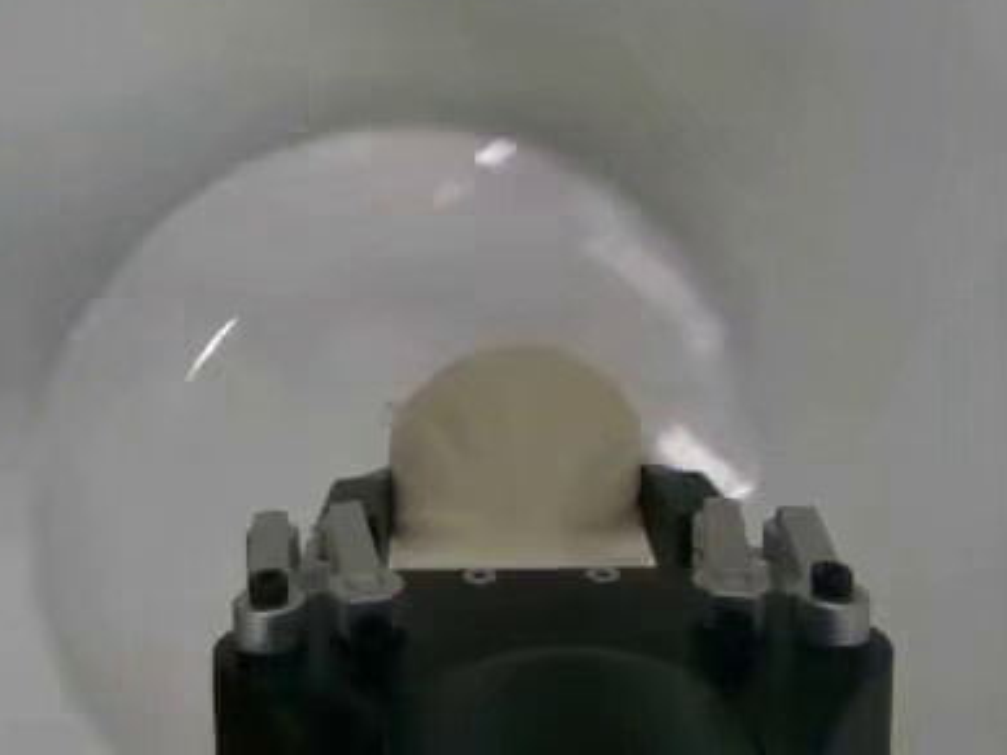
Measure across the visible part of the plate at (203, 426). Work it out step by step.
Physical size ≈ 29.3 cm
Edges: (40, 547), (671, 248)
Apparent size = sqrt((671 - 40)^2 + (547 - 248)^2) = 698 px
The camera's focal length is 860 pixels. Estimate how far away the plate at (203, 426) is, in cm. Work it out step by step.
Distance from the camera = focal length * physical size / apparent size = 860 * 29.3 / 698 = 36.1 cm
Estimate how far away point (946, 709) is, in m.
0.466
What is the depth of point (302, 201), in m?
0.356
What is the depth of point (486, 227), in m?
0.382
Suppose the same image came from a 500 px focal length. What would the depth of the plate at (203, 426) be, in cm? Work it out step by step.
Distance from the camera = focal length * physical size / apparent size = 500 * 29.3 / 698 = 21.0 cm
